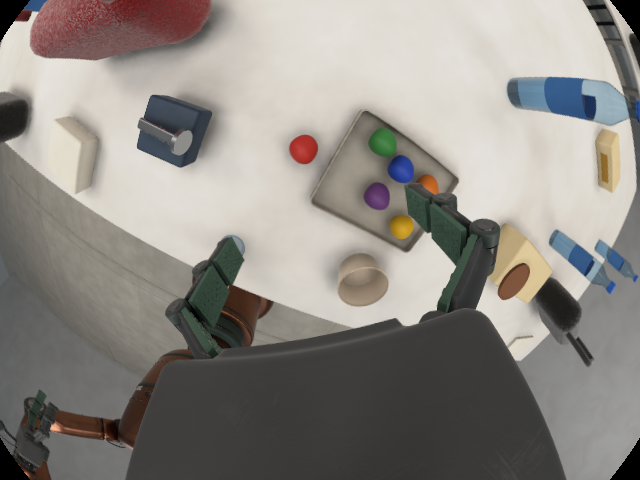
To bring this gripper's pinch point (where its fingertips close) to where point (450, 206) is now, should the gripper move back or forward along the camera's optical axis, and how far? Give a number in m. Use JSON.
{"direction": "back", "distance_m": 0.056}

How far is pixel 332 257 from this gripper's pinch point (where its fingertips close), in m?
0.28

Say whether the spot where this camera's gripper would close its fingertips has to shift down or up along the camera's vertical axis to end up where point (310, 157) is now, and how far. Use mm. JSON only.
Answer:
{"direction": "up", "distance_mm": 108}

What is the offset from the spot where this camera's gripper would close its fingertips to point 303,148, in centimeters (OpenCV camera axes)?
(-2.2, -11.8, 13.4)

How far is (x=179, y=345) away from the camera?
5.963ft

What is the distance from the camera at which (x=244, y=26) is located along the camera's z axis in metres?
0.23

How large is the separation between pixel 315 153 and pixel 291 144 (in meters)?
0.04

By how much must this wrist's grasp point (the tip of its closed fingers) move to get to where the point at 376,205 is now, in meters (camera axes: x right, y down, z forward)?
(0.090, -0.043, 0.177)

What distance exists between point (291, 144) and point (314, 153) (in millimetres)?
36

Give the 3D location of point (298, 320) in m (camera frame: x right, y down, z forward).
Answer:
(-0.159, 0.594, 1.598)

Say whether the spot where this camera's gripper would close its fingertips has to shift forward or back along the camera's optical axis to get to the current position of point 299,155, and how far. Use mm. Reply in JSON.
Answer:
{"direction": "forward", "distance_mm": 138}

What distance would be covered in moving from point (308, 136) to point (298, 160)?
3.9 centimetres

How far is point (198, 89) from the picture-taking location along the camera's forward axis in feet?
0.92

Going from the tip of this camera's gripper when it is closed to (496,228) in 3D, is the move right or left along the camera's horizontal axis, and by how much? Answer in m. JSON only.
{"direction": "right", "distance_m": 0.081}

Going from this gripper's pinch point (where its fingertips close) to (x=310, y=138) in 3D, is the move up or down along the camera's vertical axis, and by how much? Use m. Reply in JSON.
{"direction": "up", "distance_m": 0.137}

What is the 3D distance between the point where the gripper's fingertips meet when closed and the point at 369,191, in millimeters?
204

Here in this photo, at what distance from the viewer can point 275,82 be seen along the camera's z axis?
0.29 meters

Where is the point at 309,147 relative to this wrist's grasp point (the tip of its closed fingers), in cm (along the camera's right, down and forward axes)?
(-1.4, -12.1, 13.7)

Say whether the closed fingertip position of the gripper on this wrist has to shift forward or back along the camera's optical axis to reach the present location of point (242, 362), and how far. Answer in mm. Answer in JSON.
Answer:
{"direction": "back", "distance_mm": 123}

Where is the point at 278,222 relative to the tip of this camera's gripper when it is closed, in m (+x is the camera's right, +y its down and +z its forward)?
(-0.074, -0.020, 0.235)
